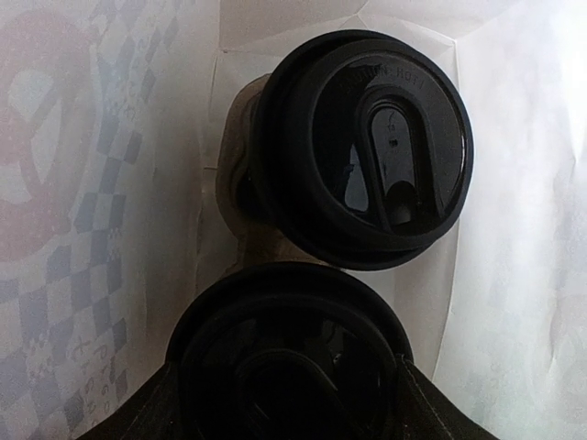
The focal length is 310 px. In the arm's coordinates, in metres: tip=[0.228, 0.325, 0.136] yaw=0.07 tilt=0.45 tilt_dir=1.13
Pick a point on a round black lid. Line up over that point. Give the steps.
Round black lid: at (286, 348)
Going straight down, the gripper lands at: (286, 380)
Offset right in the image ≈ -0.003 m
Offset up in the image ≈ 0.018 m
Image right, in the arm's axes = (cos(yaw), sin(yaw)) = (cos(0.07), sin(0.07)) = (0.998, 0.070)
Image up, in the arm's axes = (-sin(yaw), cos(yaw)) = (-0.070, 0.998)
Move = offset right · image right + offset up · image up = -0.003 · (0.998, 0.070) + 0.018 · (-0.070, 0.998) = (-0.004, 0.018) m
Goal = tip + move = (0.228, 0.325) + (-0.004, 0.018) = (0.224, 0.343) m
Length of the move = √((-0.004)² + 0.018²) = 0.018 m
Lined up to begin with (within 0.02 m)? 0.018 < 0.02, so yes
